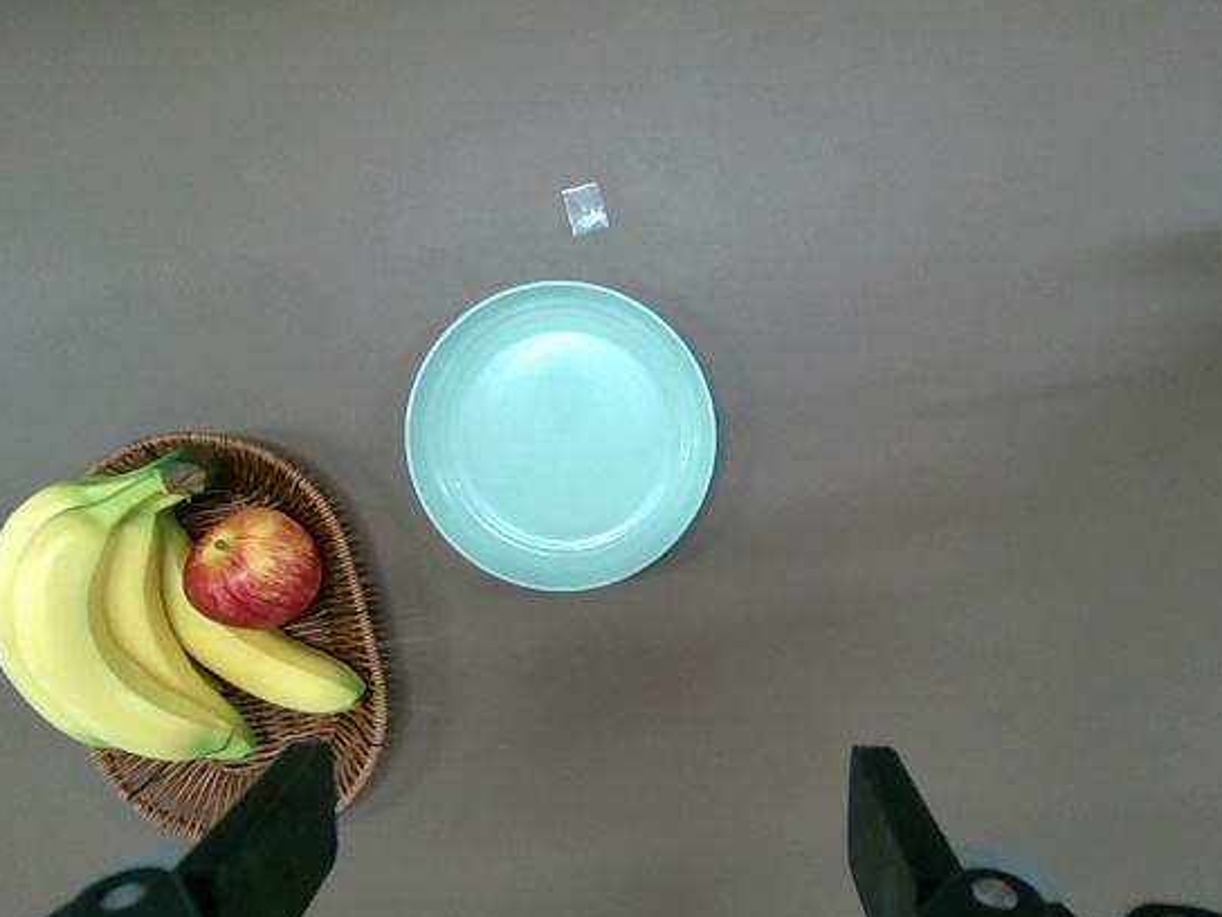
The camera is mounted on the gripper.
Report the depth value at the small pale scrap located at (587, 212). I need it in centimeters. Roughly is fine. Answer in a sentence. The small pale scrap located at (587, 212) has a depth from the camera of 56 centimeters.
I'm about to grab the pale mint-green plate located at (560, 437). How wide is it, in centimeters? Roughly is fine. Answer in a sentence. The real-world width of the pale mint-green plate located at (560, 437) is close to 20 centimeters.
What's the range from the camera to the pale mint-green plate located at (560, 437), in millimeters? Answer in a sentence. In camera coordinates, the pale mint-green plate located at (560, 437) has a depth of 570 millimeters.
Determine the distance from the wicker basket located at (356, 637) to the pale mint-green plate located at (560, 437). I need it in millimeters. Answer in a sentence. A string stretched from the wicker basket located at (356, 637) to the pale mint-green plate located at (560, 437) would measure 187 millimeters.
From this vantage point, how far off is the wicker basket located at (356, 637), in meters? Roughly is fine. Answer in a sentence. From the lens, the wicker basket located at (356, 637) is about 0.57 meters away.
